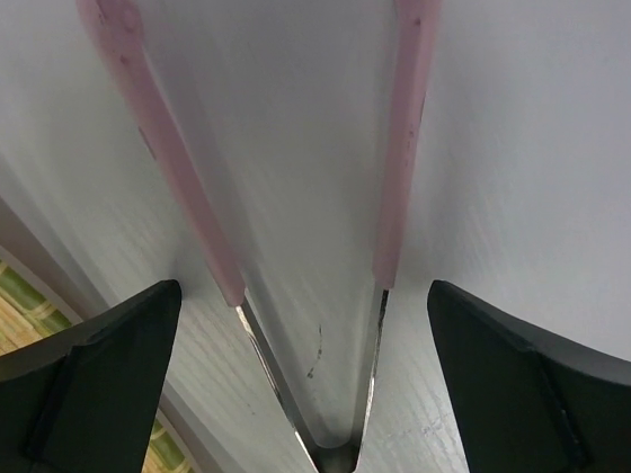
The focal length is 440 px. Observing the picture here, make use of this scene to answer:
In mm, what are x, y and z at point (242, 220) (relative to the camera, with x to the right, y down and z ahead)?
(-24, -5, 143)

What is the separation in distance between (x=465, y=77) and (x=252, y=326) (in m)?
0.107

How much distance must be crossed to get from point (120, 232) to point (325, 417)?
4.11 inches

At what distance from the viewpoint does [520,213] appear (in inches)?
5.84

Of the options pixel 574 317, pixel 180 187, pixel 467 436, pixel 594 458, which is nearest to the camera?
pixel 594 458

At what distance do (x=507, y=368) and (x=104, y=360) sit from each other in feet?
0.284

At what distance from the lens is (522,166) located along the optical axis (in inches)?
5.61

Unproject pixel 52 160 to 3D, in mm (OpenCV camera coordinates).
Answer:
(-81, -23, 133)

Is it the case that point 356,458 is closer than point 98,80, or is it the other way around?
point 98,80

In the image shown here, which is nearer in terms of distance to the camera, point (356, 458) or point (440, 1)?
point (440, 1)

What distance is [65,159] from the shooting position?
133 millimetres

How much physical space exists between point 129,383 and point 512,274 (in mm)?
127

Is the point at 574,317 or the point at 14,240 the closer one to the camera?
the point at 14,240

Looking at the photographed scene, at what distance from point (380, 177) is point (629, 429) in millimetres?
96

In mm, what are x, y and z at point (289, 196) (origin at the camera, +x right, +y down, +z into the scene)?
(-9, -13, 141)

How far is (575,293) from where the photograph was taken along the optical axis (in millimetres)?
161

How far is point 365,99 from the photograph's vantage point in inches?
5.21

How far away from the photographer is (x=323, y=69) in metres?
0.128

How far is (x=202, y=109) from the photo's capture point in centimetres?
13.0

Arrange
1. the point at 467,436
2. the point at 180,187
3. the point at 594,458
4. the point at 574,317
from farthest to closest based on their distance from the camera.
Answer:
the point at 574,317, the point at 180,187, the point at 467,436, the point at 594,458

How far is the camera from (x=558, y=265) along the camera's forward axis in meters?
0.156

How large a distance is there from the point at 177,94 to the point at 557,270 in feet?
0.460

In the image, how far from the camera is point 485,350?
0.104 m
